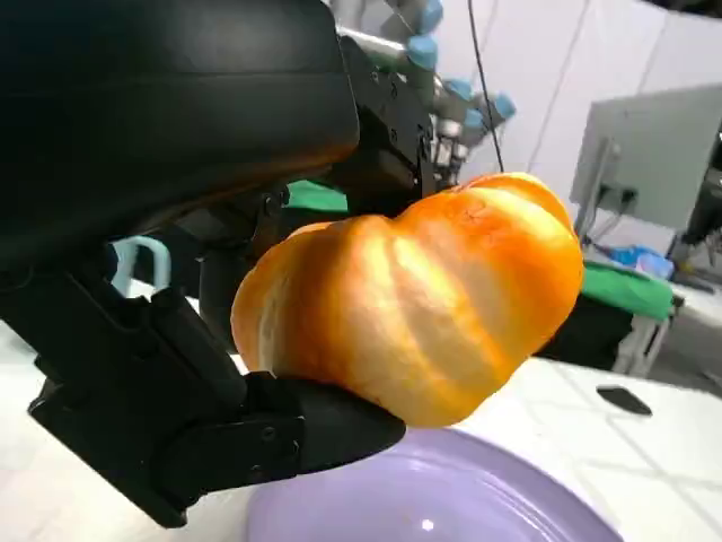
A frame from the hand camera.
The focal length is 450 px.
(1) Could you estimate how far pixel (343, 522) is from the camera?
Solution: 23.7 cm
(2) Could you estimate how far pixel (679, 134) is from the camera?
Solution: 107.7 cm
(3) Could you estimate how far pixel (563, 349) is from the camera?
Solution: 81.5 cm
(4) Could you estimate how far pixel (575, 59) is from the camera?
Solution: 181.3 cm
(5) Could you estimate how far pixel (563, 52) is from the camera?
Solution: 179.8 cm
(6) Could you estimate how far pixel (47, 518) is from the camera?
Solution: 20.6 cm
